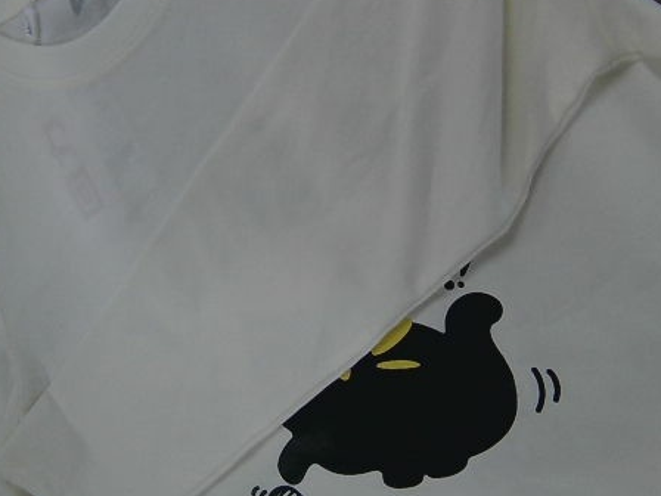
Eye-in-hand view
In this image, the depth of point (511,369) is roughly 33.7 centimetres.
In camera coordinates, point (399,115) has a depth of 34.2 centimetres.
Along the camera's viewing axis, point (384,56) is 34.2 centimetres out.
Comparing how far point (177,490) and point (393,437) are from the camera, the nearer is point (393,437).
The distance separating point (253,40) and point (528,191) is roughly 16.5 centimetres.
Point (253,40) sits 36.9 centimetres from the camera.
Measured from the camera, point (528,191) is 32.2 centimetres away.
